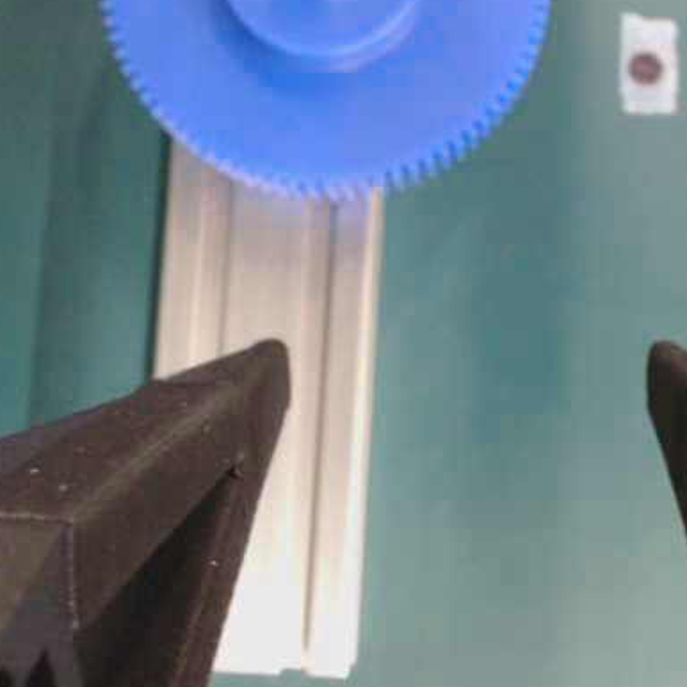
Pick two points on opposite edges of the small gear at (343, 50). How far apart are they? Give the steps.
Actual span ≈ 11.6 cm
Endpoints: (116, 50), (540, 50)
Span in the image = 540 − 116 = 424 px
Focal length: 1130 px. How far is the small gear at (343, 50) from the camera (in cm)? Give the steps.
Distance from the camera = focal length × actual span / span in the image = 1130 × 11.6 / 424 = 30.9 cm
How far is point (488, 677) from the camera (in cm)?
33.8
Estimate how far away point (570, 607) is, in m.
0.342
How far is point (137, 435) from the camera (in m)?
0.110
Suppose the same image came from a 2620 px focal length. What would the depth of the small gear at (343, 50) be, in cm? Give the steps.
Distance from the camera = focal length × actual span / span in the image = 2620 × 11.6 / 424 = 71.7 cm
